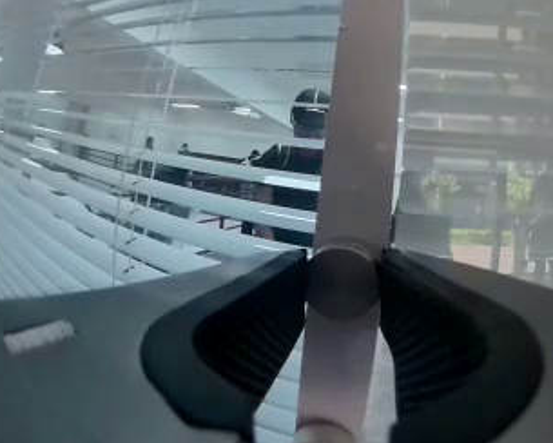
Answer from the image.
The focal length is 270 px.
The small round knob at column 339, row 278 from pixel column 339, row 304, distance? Answer in a sentence.
=> The distance from the small round knob at column 339, row 278 to pixel column 339, row 304 is 11 mm.
Checking: how far is pixel column 432, row 344 from my camera right now? Answer in a sentence.
=> Pixel column 432, row 344 appears at a camera distance of 74 mm.
Checking: how far is pixel column 327, row 293 from pixel column 410, row 320? Answer in a sentence.
=> A straight line from pixel column 327, row 293 to pixel column 410, row 320 would be 34 mm long.
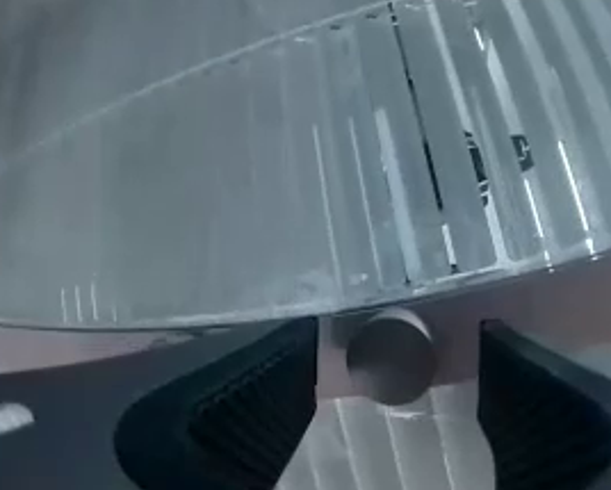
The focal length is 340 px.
The small round knob at column 393, row 352 from pixel column 607, row 322, distance? Answer in a sentence.
=> The distance from the small round knob at column 393, row 352 to pixel column 607, row 322 is 70 mm.
Checking: how far is pixel column 306, row 406 from my camera right now? Answer in a sentence.
=> Pixel column 306, row 406 appears at a camera distance of 101 mm.
Checking: how far is pixel column 194, row 94 from pixel column 183, row 112? Answer in a sentence.
=> A straight line from pixel column 194, row 94 to pixel column 183, row 112 would be 13 mm long.
